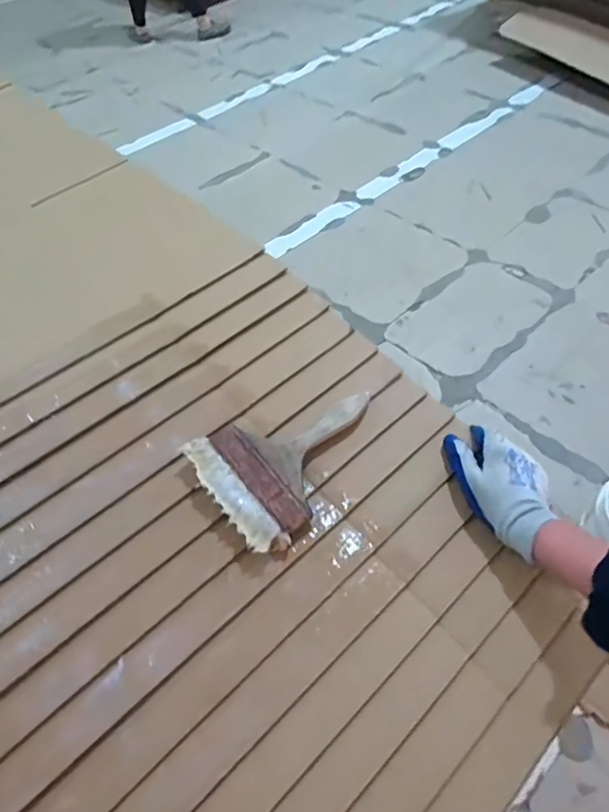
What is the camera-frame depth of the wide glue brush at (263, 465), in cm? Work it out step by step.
Edges: (180, 449), (369, 401)
Actual size across the view ≈ 19.9 cm
Size in pixels = sqrt((369 - 180)^2 + (449 - 401)^2) = 195 px
Focal length ≈ 500 px
Distance from the camera = focal length * actual size / size in pixels = 500 * 19.9 / 195 = 51.0 cm
